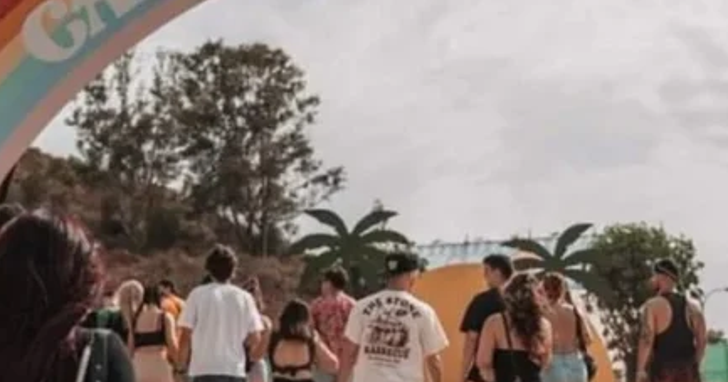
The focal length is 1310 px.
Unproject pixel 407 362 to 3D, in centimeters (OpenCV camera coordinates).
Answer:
(24, 94, 717)

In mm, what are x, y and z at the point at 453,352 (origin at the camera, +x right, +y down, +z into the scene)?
(1382, 2512, 20456)

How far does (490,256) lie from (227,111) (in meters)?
44.7

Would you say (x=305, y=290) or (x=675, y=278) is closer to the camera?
(x=675, y=278)

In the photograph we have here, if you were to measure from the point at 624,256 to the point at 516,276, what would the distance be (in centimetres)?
3803

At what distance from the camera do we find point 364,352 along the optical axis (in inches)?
287

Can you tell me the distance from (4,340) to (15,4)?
595 centimetres

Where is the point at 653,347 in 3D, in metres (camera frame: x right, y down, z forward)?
(2.06, 1.11, 9.41)

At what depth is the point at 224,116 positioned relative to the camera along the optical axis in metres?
51.9

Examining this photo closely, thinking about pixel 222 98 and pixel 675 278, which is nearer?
pixel 675 278

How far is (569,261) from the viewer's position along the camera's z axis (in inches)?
1037

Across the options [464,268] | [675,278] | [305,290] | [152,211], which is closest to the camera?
[675,278]

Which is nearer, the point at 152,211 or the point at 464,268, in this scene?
the point at 464,268

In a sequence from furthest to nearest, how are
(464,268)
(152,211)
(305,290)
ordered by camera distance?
(152,211) → (305,290) → (464,268)

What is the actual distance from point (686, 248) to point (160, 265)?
19067 millimetres

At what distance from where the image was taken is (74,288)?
8.74ft

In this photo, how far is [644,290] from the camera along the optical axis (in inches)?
1644

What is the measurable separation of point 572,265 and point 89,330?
78.9 feet

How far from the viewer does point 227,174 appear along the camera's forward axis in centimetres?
5124

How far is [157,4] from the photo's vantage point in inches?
327

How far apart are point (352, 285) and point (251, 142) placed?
21.5 m

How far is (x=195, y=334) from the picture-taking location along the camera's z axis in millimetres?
9085

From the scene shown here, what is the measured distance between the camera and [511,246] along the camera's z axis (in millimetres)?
25081
